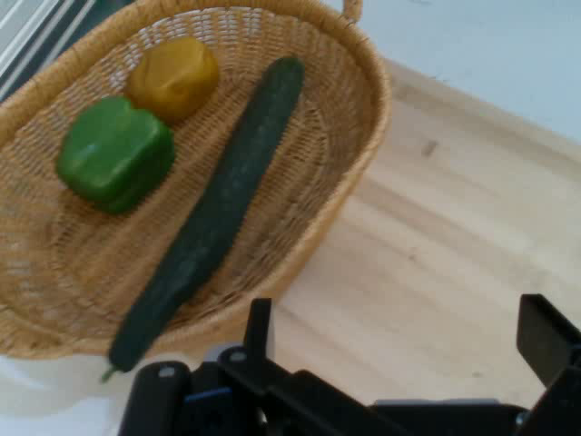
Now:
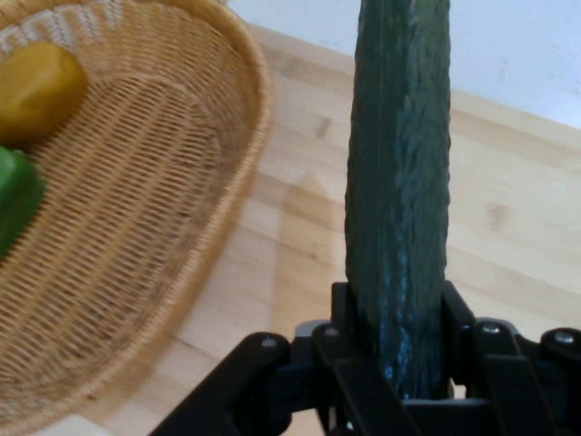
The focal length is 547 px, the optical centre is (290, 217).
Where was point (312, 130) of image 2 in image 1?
[416, 146]
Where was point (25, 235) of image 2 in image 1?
[152, 196]
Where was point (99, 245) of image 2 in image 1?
hidden
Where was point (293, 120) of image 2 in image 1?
[399, 135]
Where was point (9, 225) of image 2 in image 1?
[142, 183]
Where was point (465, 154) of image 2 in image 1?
[559, 188]
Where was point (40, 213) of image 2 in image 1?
[166, 179]
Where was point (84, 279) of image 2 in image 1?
hidden
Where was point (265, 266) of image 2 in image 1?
[364, 257]
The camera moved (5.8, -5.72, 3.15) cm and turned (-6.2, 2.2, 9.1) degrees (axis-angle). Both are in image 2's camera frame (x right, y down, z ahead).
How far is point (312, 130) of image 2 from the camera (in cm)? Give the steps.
Same point in image 1: (416, 146)
Lens distortion: small
Corrected for the turn = (416, 146) rotated by (6.2, -2.2, -9.1) degrees = (379, 68)
Parallax in x = 379 - 312 = 67 px
Pixels from centre = 379 - 290 = 89 px
Depth = (focal length × move right - pixels from centre × move ahead) / parallax = (547 × 5.8 - 89 × 3.15) / 67 = (3172.6 - 280.35) / 67 = 2892.25 / 67 = 43.2 cm
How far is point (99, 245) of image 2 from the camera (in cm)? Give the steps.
Same point in image 1: hidden, so can't triangulate
Estimated depth ≈ 39.8 cm
